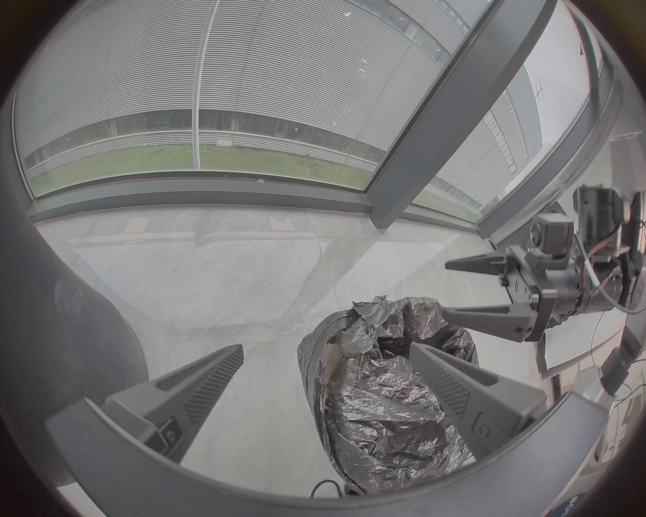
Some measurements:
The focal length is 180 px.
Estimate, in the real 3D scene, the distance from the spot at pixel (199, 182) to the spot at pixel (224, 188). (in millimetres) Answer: 80 millimetres
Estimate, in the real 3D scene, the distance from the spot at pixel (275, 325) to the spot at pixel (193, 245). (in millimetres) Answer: 270 millimetres
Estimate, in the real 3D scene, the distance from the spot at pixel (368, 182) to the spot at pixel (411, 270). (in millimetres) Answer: 382 millimetres
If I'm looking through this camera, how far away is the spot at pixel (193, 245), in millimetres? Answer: 361 millimetres
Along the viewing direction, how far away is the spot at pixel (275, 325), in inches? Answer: 13.7 inches
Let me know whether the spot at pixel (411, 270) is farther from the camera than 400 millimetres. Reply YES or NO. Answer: YES
